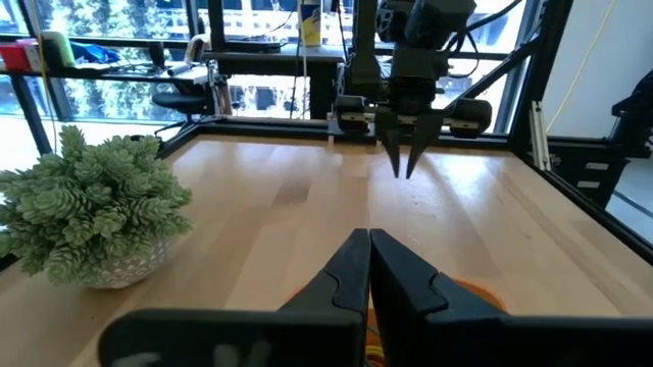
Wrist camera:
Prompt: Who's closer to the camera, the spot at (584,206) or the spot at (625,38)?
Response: The spot at (584,206).

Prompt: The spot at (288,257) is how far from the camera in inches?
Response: 14.6 inches.

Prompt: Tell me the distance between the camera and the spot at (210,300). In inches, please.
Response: 12.2 inches.

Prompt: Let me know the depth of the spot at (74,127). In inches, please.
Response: 11.2 inches.

